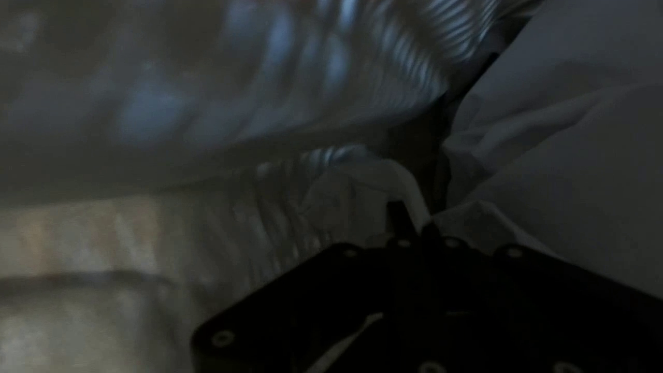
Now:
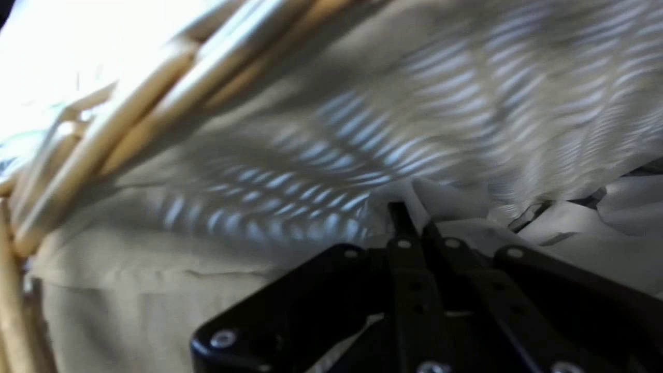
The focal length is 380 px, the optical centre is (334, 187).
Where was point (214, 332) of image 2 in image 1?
on the gripper
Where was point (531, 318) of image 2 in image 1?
on the gripper
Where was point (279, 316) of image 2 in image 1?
on the gripper
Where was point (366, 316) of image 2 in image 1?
on the gripper
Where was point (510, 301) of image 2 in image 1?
on the gripper
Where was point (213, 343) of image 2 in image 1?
on the gripper
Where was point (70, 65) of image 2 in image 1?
out of view
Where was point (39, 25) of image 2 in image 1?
out of view
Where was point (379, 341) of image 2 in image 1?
on the gripper
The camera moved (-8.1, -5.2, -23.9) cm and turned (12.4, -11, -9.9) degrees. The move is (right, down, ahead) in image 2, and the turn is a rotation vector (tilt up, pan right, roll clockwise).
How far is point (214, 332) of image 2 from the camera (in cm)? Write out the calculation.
Same point in image 1: it moves with the camera, so can't triangulate
Depth ≈ 8.7 cm
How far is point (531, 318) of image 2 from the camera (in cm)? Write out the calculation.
Same point in image 1: it moves with the camera, so can't triangulate
Depth ≈ 8.5 cm
